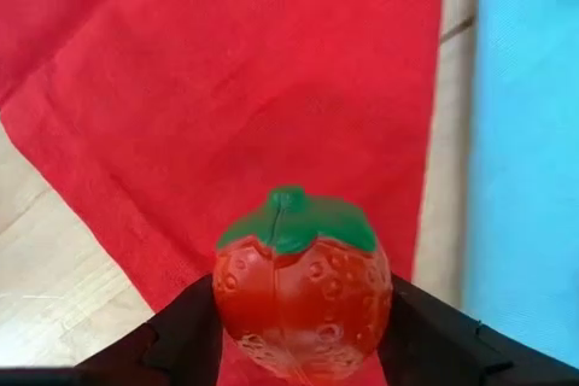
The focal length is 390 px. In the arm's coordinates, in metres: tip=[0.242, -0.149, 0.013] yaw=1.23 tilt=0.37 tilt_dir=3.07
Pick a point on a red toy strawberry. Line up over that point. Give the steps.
Red toy strawberry: pixel (302, 300)
Going straight down, the gripper lands at: (287, 289)
Error right in the picture ≈ 0.003 m
Error up in the picture ≈ 0.003 m
Picture right, in the arm's axes = (cos(yaw), sin(yaw)) = (cos(1.23), sin(1.23)) = (0.334, 0.942)
Picture up, in the arm's axes = (-sin(yaw), cos(yaw)) = (-0.942, 0.334)
Move = error right · picture right + error up · picture up = 0.003 · (0.334, 0.942) + 0.003 · (-0.942, 0.334) = (-0.002, 0.004) m
Goal = tip + move = (0.242, -0.149) + (-0.002, 0.004) = (0.240, -0.145) m
Distance to move = √((-0.002)² + 0.004²) = 0.004 m
Already lined up (within 0.02 m)? 0.004 < 0.02, so yes
